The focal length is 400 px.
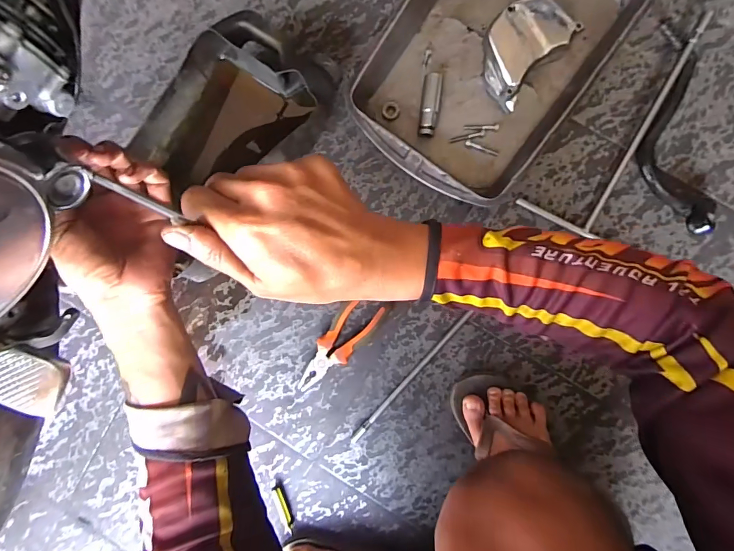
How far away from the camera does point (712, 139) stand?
1.669ft

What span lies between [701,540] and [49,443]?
80.4cm

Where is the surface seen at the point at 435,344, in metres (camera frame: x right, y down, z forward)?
(0.096, 0.097, 0.563)

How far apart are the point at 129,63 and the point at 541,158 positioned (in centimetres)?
59.7

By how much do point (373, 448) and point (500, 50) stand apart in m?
0.556

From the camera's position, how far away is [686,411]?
216 mm

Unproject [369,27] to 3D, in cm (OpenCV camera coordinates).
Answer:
(0.4, -33.9, 55.0)

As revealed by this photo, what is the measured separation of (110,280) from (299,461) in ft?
1.395

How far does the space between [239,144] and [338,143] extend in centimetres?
36.3

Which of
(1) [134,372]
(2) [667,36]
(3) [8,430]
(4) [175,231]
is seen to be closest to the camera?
(4) [175,231]

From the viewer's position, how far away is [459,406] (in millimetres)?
548

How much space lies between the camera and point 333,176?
239 mm

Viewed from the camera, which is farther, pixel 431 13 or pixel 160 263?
pixel 431 13

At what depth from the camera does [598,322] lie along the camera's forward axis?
0.811 ft

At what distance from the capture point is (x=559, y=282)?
247 mm

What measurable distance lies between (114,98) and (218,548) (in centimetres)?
61.1

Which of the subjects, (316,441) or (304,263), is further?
(316,441)

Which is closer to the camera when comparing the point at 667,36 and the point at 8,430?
the point at 8,430

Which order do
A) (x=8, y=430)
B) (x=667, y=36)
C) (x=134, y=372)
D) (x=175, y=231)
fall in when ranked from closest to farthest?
1. (x=175, y=231)
2. (x=134, y=372)
3. (x=8, y=430)
4. (x=667, y=36)

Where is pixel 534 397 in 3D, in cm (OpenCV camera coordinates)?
(22.9, 16.7, 55.0)

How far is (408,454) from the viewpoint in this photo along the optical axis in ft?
1.891

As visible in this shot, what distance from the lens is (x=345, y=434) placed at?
587mm

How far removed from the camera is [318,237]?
0.224 metres
